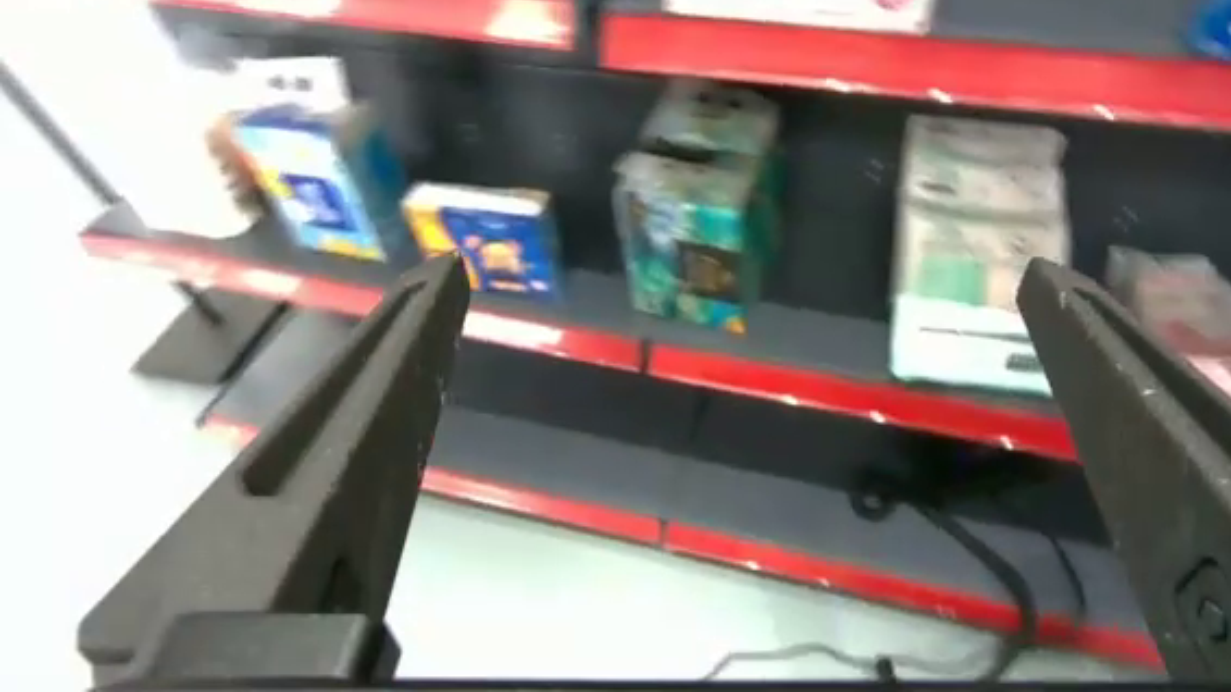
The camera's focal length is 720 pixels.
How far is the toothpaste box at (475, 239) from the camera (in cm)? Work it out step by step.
True size ≈ 16.3 cm
Opposite edges: (416, 236), (557, 245)
Size in the image = √((557 - 416)² + (245 - 236)²) = 141 px
Distance from the camera = focal length · true size / size in the image = 720 · 16.3 / 141 = 83.2 cm
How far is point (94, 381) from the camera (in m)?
1.442
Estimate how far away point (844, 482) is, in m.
1.069
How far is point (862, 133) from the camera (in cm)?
84.1
